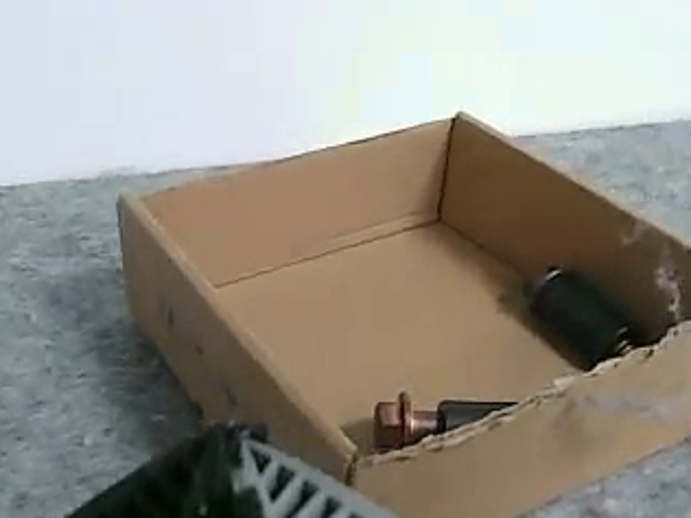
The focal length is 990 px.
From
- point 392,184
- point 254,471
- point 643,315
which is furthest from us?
point 392,184

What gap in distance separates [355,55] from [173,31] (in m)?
0.087

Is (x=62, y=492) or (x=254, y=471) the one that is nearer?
(x=254, y=471)

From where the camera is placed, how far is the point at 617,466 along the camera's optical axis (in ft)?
0.991

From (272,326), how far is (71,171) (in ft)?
0.527

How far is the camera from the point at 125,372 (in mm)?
339

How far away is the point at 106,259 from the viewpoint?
40.1 centimetres

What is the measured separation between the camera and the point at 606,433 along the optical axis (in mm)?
287

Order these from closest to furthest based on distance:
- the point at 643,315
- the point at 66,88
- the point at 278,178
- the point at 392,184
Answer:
1. the point at 643,315
2. the point at 278,178
3. the point at 392,184
4. the point at 66,88

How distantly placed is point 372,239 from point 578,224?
0.090 m

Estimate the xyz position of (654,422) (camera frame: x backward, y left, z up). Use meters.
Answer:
(-0.300, -0.093, -0.049)

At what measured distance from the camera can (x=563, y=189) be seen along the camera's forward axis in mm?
364

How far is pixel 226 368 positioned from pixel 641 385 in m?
0.119

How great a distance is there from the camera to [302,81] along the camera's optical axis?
0.472 metres

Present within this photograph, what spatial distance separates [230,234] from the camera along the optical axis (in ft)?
1.222

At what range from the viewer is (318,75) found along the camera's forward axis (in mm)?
473

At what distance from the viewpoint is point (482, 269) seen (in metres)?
0.397

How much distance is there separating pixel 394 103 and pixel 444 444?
0.898 ft

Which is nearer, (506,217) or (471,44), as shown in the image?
(506,217)

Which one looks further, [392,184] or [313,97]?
[313,97]

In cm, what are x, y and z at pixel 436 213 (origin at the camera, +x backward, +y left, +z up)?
(-42.6, -3.9, 2.0)

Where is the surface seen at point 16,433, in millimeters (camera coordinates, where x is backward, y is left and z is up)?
(-310, 105, -56)

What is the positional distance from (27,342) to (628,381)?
20.8cm
